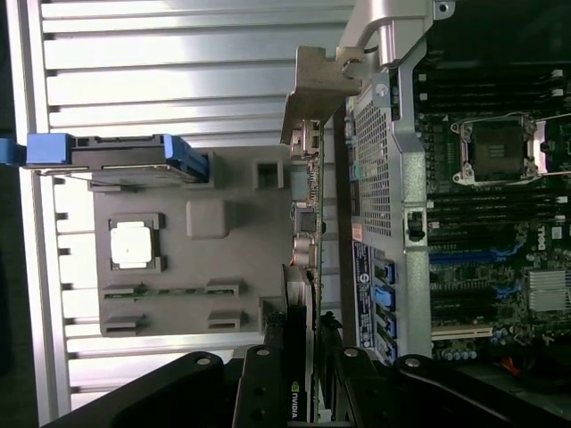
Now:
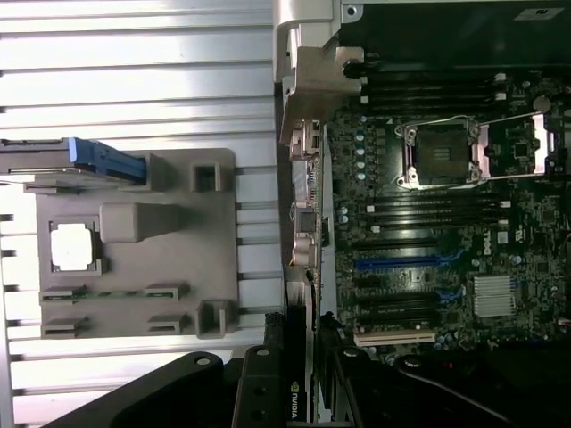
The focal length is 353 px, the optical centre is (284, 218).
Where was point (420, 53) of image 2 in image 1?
[483, 51]
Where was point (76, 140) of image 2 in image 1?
[171, 136]
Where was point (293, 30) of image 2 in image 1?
[383, 27]
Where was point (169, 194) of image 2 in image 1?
[227, 192]
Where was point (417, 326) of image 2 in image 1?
[474, 321]
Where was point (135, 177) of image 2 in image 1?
[200, 175]
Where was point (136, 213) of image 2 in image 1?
[224, 209]
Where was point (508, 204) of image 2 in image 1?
[565, 199]
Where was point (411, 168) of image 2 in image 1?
[467, 165]
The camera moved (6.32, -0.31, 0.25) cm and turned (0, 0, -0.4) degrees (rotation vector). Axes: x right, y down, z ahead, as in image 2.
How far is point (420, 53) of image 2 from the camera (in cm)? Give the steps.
In image 1: (483, 51)
Lens distortion: small
Without the rotation = (483, 51) rotated by (0, 0, 0.4) degrees = (484, 52)
Disparity in x = 484 - 420 = 64 px
Pixels from centre = 484 - 284 = 200 px
Depth = (focal length × move right - pixels from centre × move ahead) / disparity = (353 × 6.32 - 200 × 0.25) / 64 = (2230.96 - 50) / 64 = 2180.96 / 64 = 34.1 cm
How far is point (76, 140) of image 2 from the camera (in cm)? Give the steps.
In image 1: (171, 136)
Lens distortion: small
Without the rotation = (171, 136) rotated by (0, 0, 0.4) degrees = (172, 135)
Disparity in x = 172 - 76 = 96 px
Pixels from centre = 172 - 284 = -112 px
Depth = (focal length × move right - pixels from centre × move ahead) / disparity = (353 × 6.32 - (-112) × 0.25) / 96 = (2230.96 - (-28)) / 96 = 2258.96 / 96 = 23.5 cm
